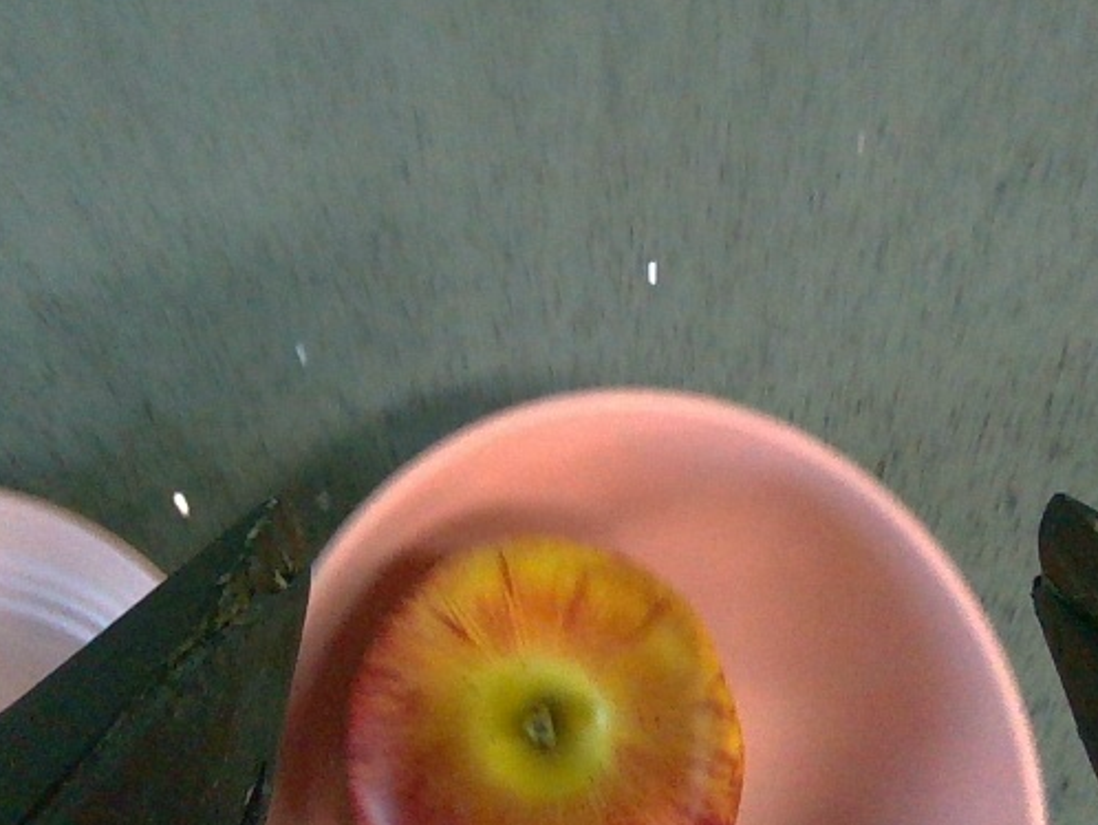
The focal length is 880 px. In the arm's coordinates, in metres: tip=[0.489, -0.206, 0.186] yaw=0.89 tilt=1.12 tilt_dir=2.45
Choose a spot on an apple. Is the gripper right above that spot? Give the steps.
Apple: at (545, 720)
Going straight down, the gripper lands at: (610, 632)
Offset right in the picture ≈ -0.011 m
Offset up in the picture ≈ -0.014 m
Picture right, in the arm's axes = (cos(yaw), sin(yaw)) = (cos(0.89), sin(0.89)) = (0.629, 0.777)
Picture up, in the arm's axes = (-sin(yaw), cos(yaw)) = (-0.777, 0.629)
Move = offset right * picture right + offset up * picture up = -0.011 * (0.629, 0.777) + (-0.014) * (-0.777, 0.629) = (0.004, -0.017) m
Target = tip + move = (0.489, -0.206) + (0.004, -0.017) = (0.493, -0.223) m
Distance to move = sqrt(0.004^2 + (-0.017)^2) = 0.017 m
Lined up (within 0.02 m)? 0.017 < 0.02, so yes
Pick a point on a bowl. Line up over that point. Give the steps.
Bowl: at (865, 598)
Going straight down, the gripper lands at: (610, 632)
Offset right in the picture ≈ 0.052 m
Offset up in the picture ≈ 0.012 m
Picture right, in the arm's axes = (cos(yaw), sin(yaw)) = (cos(0.89), sin(0.89)) = (0.629, 0.777)
Picture up, in the arm's axes = (-sin(yaw), cos(yaw)) = (-0.777, 0.629)
Move = offset right * picture right + offset up * picture up = 0.052 * (0.629, 0.777) + 0.012 * (-0.777, 0.629) = (0.023, 0.048) m
Target = tip + move = (0.489, -0.206) + (0.023, 0.048) = (0.512, -0.158) m
Distance to move = sqrt(0.023^2 + 0.048^2) = 0.053 m
Lined up before moving (within 0.02 m)? 0.053 >= 0.02, so no
